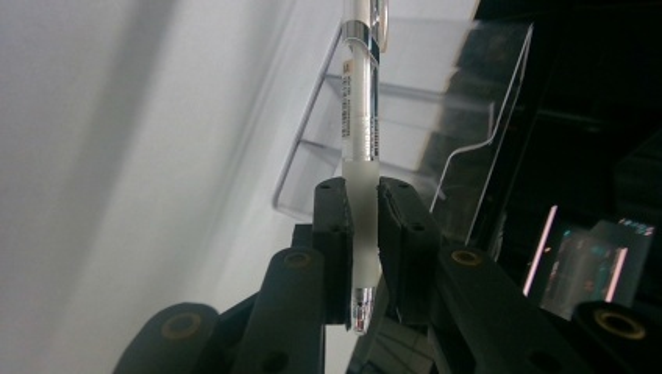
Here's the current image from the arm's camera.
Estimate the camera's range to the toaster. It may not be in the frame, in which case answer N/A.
N/A
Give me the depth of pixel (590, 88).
That's 1.611 m.
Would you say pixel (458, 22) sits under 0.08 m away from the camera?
Nope.
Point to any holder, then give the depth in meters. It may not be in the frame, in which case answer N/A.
(437, 117), 0.162 m
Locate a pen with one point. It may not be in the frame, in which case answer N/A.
(361, 117)
